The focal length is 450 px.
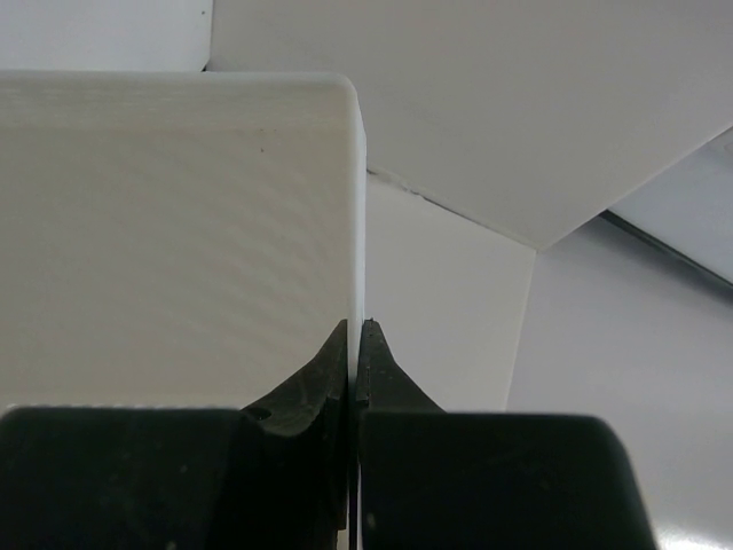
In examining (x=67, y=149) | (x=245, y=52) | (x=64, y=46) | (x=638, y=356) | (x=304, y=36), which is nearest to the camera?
(x=67, y=149)

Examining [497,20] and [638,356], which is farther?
[638,356]

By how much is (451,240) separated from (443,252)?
2.8 centimetres

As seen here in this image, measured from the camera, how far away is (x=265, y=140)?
19.6cm

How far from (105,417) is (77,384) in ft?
0.68

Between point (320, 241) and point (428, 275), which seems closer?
point (320, 241)

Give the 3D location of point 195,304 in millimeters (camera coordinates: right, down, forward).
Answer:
(-81, 15, 201)

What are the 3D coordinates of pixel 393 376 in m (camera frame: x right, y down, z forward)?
(0.004, 0.022, 0.095)

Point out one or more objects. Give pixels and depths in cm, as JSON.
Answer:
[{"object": "tray wall", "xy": [172, 217], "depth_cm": 19.8}]

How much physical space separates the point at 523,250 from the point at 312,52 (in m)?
0.44

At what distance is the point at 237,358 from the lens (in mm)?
204

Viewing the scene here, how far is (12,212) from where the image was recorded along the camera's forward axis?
0.637ft

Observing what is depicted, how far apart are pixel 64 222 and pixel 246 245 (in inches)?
3.15

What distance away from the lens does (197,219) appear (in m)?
0.20

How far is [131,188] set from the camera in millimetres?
196

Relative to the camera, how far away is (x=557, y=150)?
0.54 metres

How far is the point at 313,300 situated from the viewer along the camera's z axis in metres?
0.20

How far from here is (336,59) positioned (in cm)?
54.3
